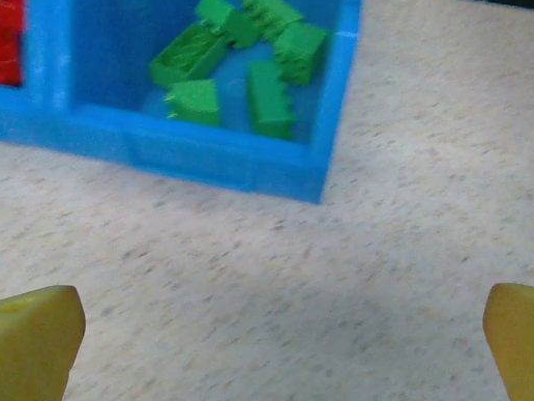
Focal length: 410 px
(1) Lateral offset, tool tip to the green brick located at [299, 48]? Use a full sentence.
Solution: To line the gripper up with the green brick located at [299, 48], it needs to move 0.6 inches right.
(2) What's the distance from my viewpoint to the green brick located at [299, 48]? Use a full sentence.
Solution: The green brick located at [299, 48] has a depth from the camera of 12.2 inches.
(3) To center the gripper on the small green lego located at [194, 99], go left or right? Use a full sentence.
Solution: To bring the tool in line with the small green lego located at [194, 99], nudge it left.
